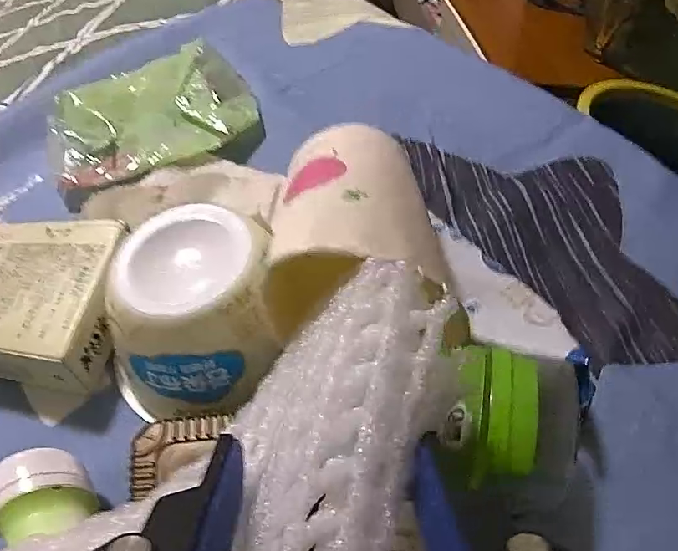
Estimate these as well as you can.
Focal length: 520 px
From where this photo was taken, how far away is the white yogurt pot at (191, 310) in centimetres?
About 16.3 cm
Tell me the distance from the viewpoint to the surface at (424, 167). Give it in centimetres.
About 28.3 cm
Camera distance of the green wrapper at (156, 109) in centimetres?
About 30.7 cm
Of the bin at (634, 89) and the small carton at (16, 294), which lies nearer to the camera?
The small carton
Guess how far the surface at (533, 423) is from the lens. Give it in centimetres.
About 13.6 cm
